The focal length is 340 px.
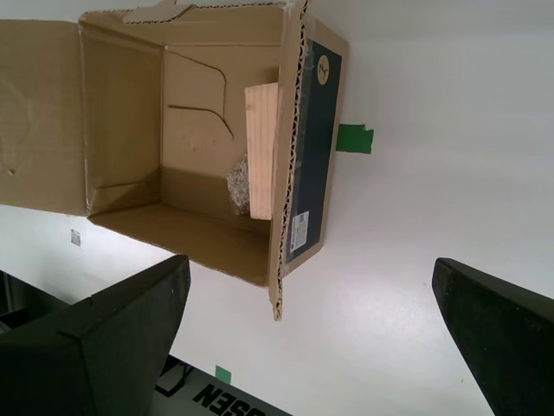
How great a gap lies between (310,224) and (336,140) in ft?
0.282

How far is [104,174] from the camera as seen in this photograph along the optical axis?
366 millimetres

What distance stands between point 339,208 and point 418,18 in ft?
0.583

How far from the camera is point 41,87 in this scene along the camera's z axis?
301mm

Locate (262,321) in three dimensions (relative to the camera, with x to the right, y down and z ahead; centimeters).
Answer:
(-2.5, 13.5, 40.9)

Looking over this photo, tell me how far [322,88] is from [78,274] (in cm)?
55.4

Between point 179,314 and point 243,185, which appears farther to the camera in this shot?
point 243,185

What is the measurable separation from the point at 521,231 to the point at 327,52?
0.212 meters

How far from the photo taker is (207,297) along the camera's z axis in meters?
0.446

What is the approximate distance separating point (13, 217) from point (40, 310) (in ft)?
0.666

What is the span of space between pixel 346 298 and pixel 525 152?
0.674 ft

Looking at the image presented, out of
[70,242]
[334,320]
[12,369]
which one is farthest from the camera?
[70,242]

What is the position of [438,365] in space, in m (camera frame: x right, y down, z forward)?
(0.149, 0.148, 0.318)

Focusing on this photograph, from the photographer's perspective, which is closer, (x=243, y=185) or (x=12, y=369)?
(x=12, y=369)

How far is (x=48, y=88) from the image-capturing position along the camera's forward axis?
306 millimetres

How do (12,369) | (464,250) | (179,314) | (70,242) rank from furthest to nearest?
1. (70,242)
2. (464,250)
3. (179,314)
4. (12,369)

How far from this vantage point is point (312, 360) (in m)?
0.384

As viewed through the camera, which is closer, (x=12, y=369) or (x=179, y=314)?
(x=12, y=369)

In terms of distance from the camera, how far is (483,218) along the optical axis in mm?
278

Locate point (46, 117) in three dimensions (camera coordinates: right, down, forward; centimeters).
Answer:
(-22.4, -8.9, 31.0)

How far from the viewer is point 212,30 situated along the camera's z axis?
1.009 feet

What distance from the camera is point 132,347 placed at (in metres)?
0.072

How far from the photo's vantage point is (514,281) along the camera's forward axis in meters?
0.275
